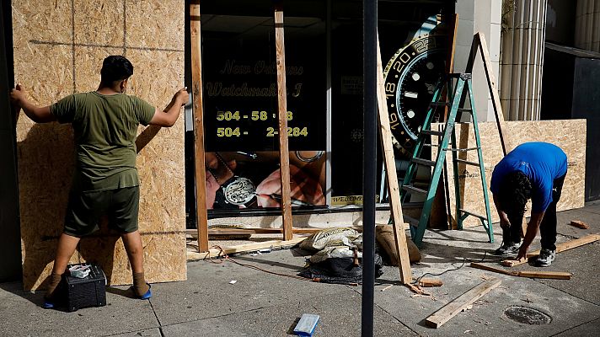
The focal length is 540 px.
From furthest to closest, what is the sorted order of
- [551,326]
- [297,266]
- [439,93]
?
[439,93] > [297,266] > [551,326]

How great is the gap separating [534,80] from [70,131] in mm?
7284

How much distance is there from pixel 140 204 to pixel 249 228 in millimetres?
2184

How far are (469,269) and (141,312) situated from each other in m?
3.42

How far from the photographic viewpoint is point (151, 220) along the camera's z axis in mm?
5109

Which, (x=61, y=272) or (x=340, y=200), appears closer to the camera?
(x=61, y=272)

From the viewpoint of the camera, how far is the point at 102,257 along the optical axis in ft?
16.4

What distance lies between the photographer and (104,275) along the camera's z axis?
4.84 m

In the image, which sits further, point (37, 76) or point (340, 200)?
point (340, 200)

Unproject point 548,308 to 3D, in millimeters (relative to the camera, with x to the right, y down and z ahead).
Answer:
(2193, 1240, 4773)

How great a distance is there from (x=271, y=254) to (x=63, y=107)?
2.85 meters

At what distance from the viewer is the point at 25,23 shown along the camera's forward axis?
15.2 ft

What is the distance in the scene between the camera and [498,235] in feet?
23.6

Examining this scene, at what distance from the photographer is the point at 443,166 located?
24.3ft

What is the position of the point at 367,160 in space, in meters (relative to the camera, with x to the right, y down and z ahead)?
(0.31, -0.04, 2.46)

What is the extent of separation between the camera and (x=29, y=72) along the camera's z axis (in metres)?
4.68

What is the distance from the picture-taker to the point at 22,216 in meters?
4.75

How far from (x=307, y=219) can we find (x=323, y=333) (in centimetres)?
320

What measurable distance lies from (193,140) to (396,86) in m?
2.96

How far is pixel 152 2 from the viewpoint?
196 inches

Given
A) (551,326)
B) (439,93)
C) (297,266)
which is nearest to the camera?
(551,326)

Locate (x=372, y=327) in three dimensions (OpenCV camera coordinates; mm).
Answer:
(357, 788, 2680)

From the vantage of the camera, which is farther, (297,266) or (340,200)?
(340,200)
